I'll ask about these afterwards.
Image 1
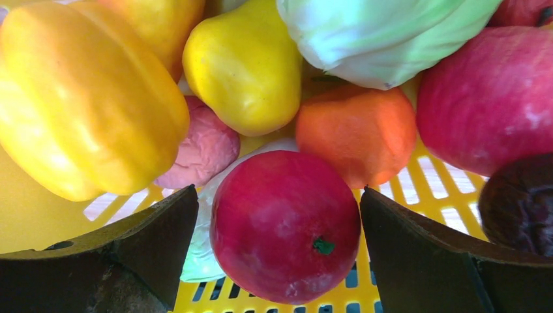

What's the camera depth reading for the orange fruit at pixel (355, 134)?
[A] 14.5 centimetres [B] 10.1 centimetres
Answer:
A
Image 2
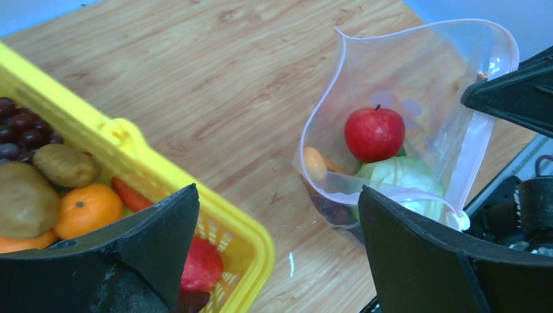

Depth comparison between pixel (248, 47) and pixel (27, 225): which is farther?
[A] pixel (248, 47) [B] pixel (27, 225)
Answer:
A
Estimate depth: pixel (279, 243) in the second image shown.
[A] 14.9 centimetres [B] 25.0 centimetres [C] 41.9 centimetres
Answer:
C
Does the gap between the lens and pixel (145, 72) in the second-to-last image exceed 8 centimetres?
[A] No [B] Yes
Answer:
B
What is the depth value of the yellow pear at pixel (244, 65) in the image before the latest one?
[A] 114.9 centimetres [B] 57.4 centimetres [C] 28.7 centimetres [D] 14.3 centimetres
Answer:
D
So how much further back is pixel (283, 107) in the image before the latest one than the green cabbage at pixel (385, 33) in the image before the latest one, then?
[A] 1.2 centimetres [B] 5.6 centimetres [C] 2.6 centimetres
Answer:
B
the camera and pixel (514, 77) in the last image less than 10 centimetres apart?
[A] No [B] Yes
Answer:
A
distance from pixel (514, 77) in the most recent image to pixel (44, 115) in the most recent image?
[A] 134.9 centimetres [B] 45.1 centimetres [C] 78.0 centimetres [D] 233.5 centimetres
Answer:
B
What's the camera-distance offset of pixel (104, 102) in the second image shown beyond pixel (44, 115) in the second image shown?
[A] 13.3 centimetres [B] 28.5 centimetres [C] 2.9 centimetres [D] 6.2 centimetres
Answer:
A
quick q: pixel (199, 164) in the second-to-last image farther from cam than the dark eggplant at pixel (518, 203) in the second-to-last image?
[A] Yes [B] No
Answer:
A
